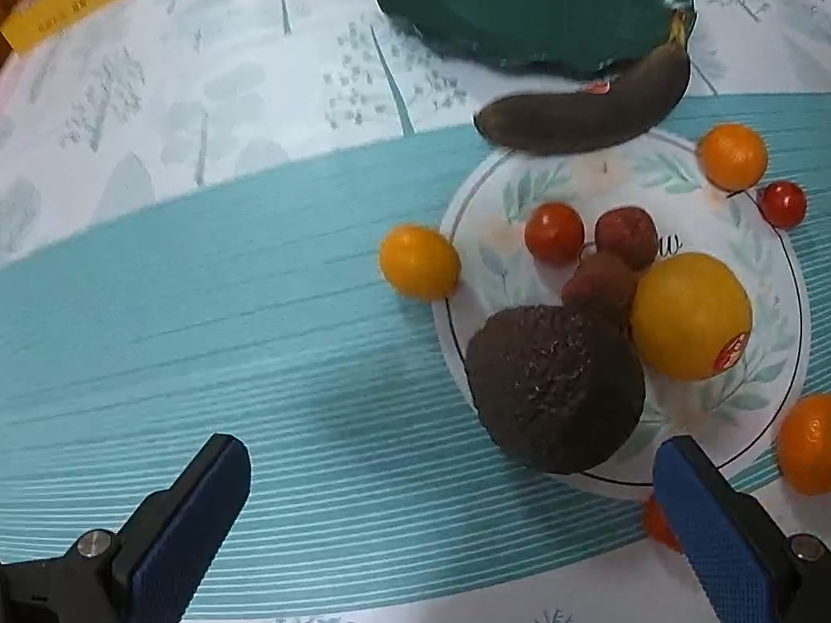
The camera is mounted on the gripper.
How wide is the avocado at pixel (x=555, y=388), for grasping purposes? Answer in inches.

~2.4 in

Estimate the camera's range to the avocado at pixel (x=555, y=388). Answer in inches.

~6.0 in

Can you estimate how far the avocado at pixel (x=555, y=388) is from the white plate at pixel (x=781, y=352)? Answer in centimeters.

~14.7 cm

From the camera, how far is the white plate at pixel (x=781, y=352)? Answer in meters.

~0.208 m

